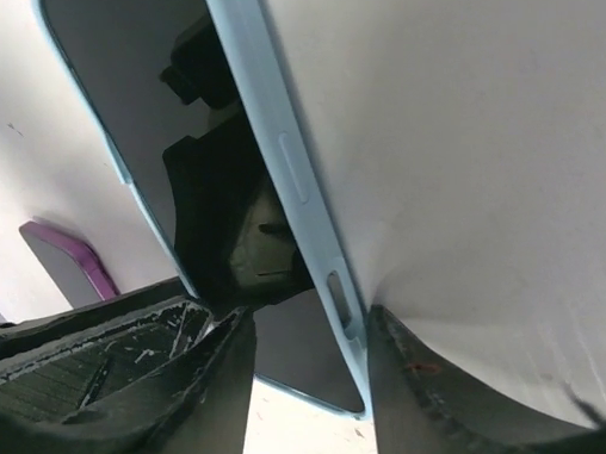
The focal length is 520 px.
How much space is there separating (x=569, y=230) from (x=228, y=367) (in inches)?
2.73

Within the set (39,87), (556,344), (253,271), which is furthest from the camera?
(39,87)

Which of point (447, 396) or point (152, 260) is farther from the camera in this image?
point (152, 260)

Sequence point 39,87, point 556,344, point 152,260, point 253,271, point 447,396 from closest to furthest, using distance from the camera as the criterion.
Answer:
point 447,396, point 556,344, point 253,271, point 39,87, point 152,260

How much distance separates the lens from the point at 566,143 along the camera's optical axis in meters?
0.087

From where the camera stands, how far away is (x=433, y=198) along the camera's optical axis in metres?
0.112

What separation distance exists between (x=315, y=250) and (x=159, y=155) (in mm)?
54

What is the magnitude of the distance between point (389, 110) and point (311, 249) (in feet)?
0.141

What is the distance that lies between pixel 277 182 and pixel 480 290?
5.4cm

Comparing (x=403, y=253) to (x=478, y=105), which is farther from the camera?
(x=403, y=253)

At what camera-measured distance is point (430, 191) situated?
0.365 feet

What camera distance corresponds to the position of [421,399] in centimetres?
7.9

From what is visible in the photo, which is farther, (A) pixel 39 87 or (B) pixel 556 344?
(A) pixel 39 87

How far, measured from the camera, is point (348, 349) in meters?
0.147

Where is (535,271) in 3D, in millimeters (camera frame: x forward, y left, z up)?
(105, -48, -9)

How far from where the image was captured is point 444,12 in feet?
0.289

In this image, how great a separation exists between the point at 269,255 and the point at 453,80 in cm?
7.2

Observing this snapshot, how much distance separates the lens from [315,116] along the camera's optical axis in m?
0.120

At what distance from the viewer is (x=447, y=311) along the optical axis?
129 millimetres

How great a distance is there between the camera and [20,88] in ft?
0.701

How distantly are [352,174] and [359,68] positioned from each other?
0.027 m

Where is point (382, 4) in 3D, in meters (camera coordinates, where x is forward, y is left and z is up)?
(0.095, -0.014, 0.040)

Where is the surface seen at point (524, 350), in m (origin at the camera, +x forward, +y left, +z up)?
(0.120, -0.053, -0.030)
